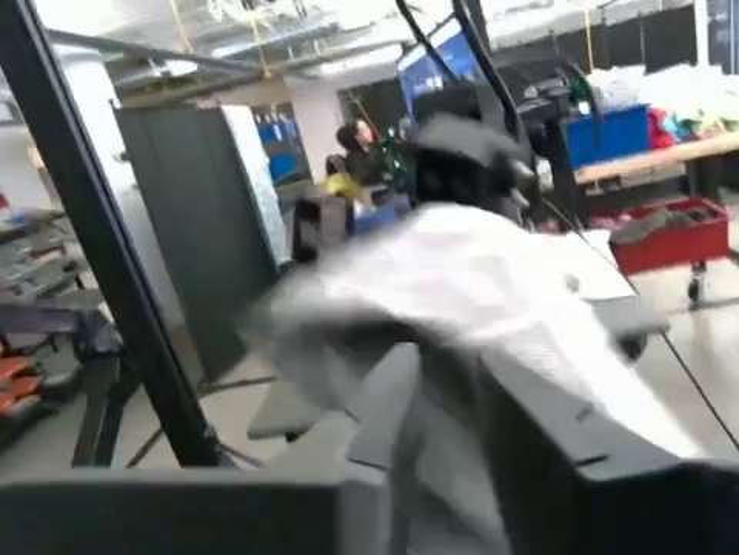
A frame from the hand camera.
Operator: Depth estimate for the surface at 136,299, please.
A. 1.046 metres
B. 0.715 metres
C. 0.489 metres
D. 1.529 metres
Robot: C
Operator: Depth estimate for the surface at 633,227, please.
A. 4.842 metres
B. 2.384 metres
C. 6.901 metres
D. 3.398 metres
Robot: B
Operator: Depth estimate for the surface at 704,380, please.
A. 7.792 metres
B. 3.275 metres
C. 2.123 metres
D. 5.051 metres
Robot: C
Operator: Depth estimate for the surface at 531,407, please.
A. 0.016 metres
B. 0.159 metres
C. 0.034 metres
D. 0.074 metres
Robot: D
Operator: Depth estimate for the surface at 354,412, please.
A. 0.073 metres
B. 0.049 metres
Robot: A
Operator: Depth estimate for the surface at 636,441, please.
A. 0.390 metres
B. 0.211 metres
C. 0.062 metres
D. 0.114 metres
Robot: C
